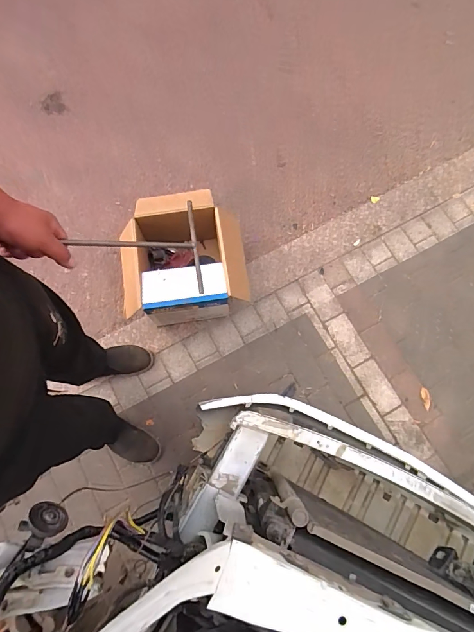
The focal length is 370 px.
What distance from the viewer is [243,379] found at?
52.60 inches

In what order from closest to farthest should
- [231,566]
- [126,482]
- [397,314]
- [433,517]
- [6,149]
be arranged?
[231,566]
[433,517]
[126,482]
[397,314]
[6,149]

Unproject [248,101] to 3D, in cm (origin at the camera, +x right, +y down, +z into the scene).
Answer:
(5.3, -95.1, 164.1)

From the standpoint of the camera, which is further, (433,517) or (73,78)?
(73,78)

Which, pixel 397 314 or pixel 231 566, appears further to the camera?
pixel 397 314

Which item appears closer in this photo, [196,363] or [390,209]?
[196,363]

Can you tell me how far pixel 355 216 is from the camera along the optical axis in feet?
4.92

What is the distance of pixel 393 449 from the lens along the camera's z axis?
3.628 feet

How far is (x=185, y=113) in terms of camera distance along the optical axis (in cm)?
159.8

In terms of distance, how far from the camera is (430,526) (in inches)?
43.16

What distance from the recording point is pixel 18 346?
17.86 inches

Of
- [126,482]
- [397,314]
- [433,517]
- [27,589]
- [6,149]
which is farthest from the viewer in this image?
[6,149]

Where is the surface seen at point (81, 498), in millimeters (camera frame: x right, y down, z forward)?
(-512, 603, 1224)

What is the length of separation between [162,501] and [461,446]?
42.23 inches

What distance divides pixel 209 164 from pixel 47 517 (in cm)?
132.9

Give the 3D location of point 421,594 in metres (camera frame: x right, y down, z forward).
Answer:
(0.330, 0.499, 0.665)

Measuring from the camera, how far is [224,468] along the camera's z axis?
80.7 cm

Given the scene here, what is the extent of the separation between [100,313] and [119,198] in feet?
1.58

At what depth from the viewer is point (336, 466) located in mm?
1128

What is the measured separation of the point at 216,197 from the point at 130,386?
80.8 cm

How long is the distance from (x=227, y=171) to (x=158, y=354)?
801 mm

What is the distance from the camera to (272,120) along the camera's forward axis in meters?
1.62

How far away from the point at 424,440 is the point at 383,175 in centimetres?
104.8
